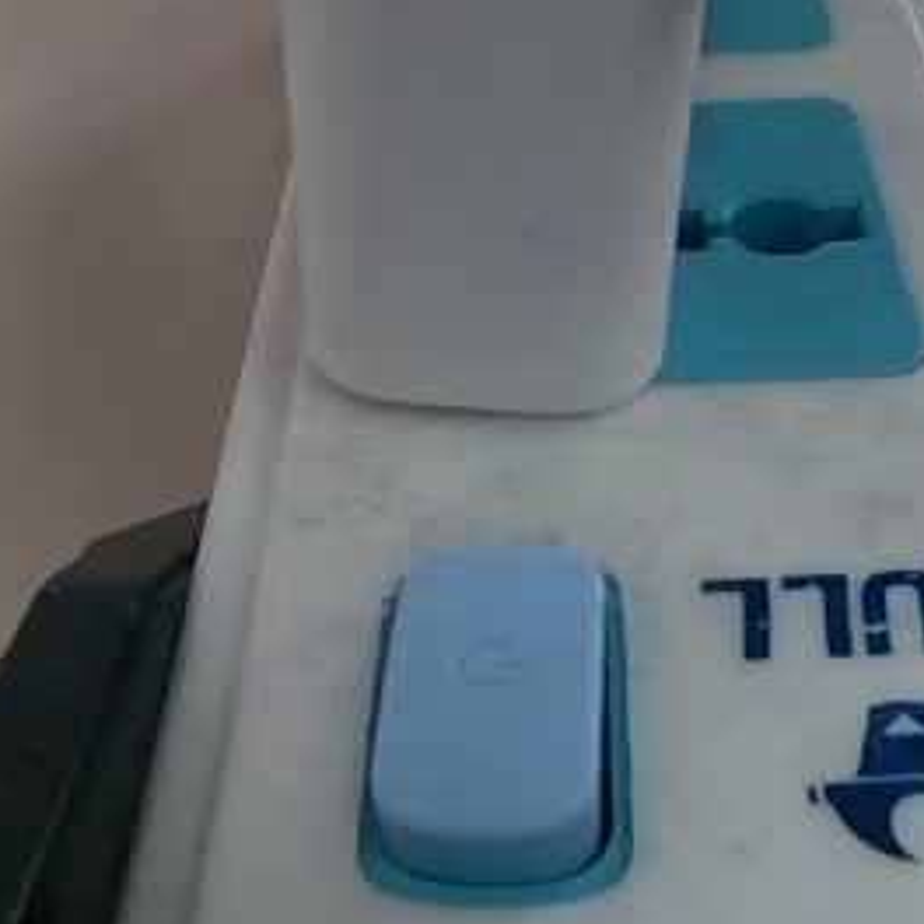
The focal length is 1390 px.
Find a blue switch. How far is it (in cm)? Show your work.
Position in the image: (498, 719)
Opposite edges: (376, 715), (607, 715)
Size in pixels = 607 − 376 = 231 px
True size ≈ 1.1 cm
Depth = focal length × true size ÷ size in pixels = 1390 × 1.1 ÷ 231 = 6.6 cm
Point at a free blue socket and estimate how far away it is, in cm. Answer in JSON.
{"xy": [792, 239], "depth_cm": 10.3}
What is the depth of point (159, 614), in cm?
8.1
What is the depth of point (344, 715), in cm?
7.2
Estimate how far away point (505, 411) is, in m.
0.09
